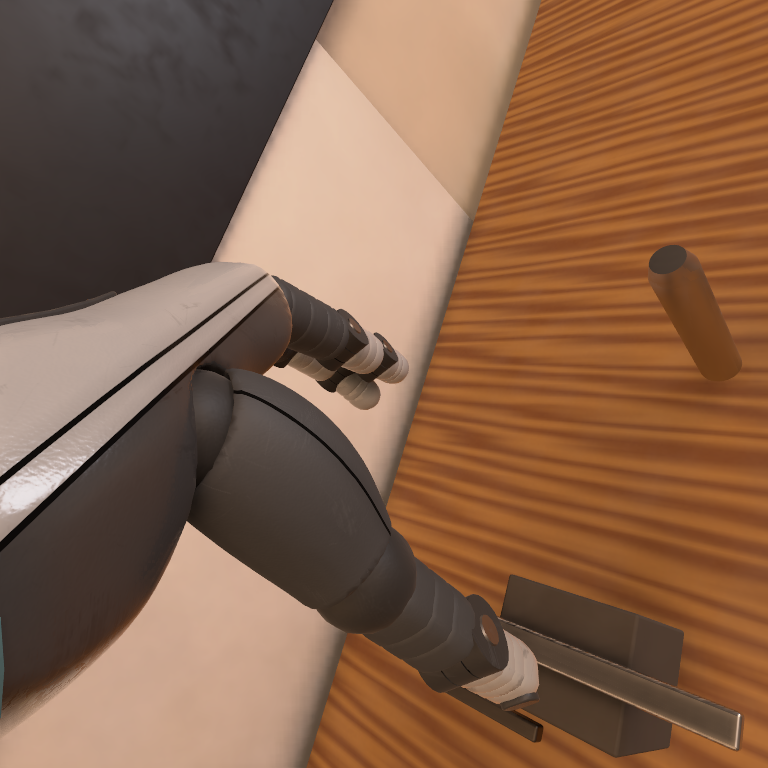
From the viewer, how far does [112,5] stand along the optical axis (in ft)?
1.304

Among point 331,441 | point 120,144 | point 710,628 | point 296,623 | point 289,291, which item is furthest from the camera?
point 296,623

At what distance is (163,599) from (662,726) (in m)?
0.384

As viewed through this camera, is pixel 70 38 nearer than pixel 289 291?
No

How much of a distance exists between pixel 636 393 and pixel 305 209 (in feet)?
1.237

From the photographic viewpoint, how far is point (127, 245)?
0.408 meters

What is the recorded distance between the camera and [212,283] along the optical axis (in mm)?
106

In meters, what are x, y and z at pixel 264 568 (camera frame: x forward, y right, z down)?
(0.090, -0.021, 0.033)

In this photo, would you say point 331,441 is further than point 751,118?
No

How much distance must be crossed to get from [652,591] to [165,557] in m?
0.421

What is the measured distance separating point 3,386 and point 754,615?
1.452ft

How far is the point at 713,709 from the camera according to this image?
232 millimetres

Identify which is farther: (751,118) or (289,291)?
(751,118)

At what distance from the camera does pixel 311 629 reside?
55.6 centimetres

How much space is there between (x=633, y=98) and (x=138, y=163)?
1.859 feet

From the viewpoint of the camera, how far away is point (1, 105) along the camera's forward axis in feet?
1.147

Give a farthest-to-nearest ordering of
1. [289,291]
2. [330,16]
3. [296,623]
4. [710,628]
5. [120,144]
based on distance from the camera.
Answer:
1. [330,16]
2. [296,623]
3. [120,144]
4. [710,628]
5. [289,291]

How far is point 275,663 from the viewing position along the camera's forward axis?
0.524 meters

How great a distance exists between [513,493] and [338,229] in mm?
342

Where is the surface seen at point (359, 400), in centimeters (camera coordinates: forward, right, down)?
(21.4, -1.0, 0.7)

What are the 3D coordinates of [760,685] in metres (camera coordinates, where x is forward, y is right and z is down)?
(0.331, 0.245, 0.196)

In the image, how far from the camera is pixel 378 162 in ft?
2.020

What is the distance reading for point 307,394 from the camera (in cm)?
54.7
